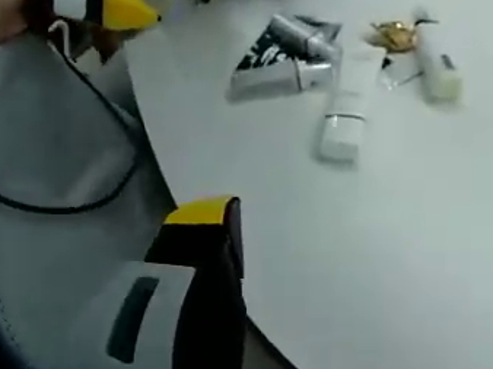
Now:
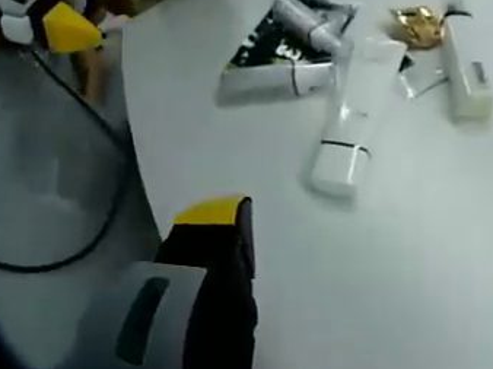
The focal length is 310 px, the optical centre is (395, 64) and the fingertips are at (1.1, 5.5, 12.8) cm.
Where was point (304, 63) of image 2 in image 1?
[304, 63]
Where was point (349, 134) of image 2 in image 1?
[349, 108]
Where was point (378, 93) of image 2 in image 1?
[367, 82]
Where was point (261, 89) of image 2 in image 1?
[268, 84]
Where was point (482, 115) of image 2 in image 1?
[452, 96]
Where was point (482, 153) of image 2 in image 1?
[456, 127]
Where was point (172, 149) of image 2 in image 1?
[186, 138]
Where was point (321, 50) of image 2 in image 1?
[316, 54]
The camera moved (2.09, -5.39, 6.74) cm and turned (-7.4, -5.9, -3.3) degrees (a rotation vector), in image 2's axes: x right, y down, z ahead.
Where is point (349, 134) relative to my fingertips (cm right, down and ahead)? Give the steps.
In image 1: (349, 108)
Lens distortion: small
Without the rotation = (349, 108) rotated by (7.4, 5.9, 3.3) degrees = (380, 66)
Parallax in y = 66 - 134 = -68 px
Pixels from centre = 66 - 64 = 2 px
Depth = (focal length · move down - pixels from centre · move ahead) / parallax = (310 · (-5.39) - 2 · 6.74) / (-68) = (-1670.9 - 13.48) / (-68) = -1684.38 / (-68) = 24.8 cm
Right of the camera ≈ -3.8 cm
Down from the camera ≈ 5.8 cm
Offset = (right, down, depth) - fingertips = (-3.8, 5.8, 24.8) - (1.1, 5.5, 12.8) = (-4.9, 0.3, 12.0) cm
Between the fingers? no
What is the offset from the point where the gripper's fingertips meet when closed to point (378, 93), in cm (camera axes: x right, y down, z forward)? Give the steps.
In image 1: (367, 82)
Lens distortion: small
Without the rotation = (367, 82) rotated by (7.4, 5.9, 3.3) degrees = (399, 41)
Parallax in y = 41 - 93 = -52 px
Pixels from centre = 41 - 64 = -23 px
Depth = (focal length · move down - pixels from centre · move ahead) / parallax = (310 · (-5.39) - (-23) · 6.74) / (-52) = (-1670.9 - (-155.02)) / (-52) = -1515.88 / (-52) = 29.2 cm
Right of the camera = (x - centre x) · depth / focal length = (378 - 395) · 29.2 / 310 = -1.6 cm
Down from the camera = (y - centre y) · depth / focal length = (93 - 64) · 29.2 / 310 = 2.7 cm
Offset = (right, down, depth) - fingertips = (-1.6, 2.7, 29.2) - (1.1, 5.5, 12.8) = (-2.7, -2.8, 16.4) cm
Between the fingers? no
